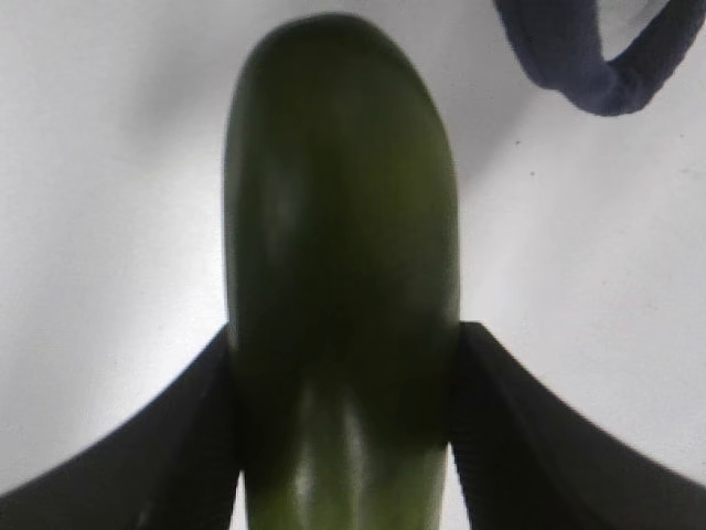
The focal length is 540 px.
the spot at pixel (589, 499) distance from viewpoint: 2.4 inches
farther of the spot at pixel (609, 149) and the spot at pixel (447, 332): the spot at pixel (609, 149)
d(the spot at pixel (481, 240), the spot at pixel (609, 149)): 1.9 inches
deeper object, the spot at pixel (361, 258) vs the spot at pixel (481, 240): the spot at pixel (481, 240)
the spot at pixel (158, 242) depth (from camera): 7.0 inches
